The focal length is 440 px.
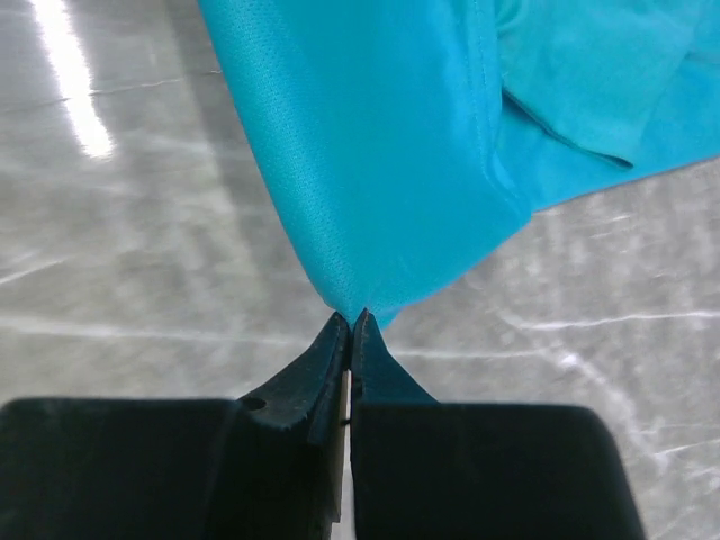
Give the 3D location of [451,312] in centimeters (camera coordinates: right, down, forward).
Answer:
(5.4, 2.9, 28.8)

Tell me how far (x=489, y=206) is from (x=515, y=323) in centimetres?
8.8

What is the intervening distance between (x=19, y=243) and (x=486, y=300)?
0.27 metres

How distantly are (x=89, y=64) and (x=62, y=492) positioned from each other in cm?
24.7

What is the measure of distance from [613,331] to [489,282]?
0.11 metres

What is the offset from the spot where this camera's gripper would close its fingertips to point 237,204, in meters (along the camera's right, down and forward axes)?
(-0.067, -0.054, 0.095)

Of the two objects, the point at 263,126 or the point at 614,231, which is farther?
the point at 614,231

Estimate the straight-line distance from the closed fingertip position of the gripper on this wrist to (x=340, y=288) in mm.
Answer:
20

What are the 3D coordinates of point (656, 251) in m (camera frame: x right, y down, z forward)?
(0.210, -0.012, 0.319)

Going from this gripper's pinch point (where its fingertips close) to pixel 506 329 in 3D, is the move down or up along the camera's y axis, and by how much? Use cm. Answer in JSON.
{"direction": "down", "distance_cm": 2.3}

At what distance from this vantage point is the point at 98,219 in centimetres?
22.9

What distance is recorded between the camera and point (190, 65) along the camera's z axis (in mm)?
226

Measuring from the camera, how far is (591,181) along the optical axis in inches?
11.37

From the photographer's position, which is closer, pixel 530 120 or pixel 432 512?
pixel 432 512

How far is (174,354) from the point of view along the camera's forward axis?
9.88 inches

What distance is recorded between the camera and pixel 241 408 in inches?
1.44

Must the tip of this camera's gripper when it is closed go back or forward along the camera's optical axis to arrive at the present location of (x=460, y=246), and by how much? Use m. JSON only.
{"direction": "forward", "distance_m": 0.106}

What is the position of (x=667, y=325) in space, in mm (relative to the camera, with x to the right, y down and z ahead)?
(229, 44, 335)

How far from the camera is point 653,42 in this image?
274 millimetres

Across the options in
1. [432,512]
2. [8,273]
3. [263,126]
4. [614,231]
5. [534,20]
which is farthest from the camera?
[614,231]

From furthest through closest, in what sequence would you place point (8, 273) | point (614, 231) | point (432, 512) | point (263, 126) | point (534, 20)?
point (614, 231) > point (534, 20) > point (8, 273) > point (263, 126) > point (432, 512)

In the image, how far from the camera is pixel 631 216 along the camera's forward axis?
30.9 cm

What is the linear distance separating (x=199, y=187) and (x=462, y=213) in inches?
5.80

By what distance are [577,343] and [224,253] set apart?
0.25 meters

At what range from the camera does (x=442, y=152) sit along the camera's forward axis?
0.25 m

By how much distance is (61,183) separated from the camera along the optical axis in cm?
22.2
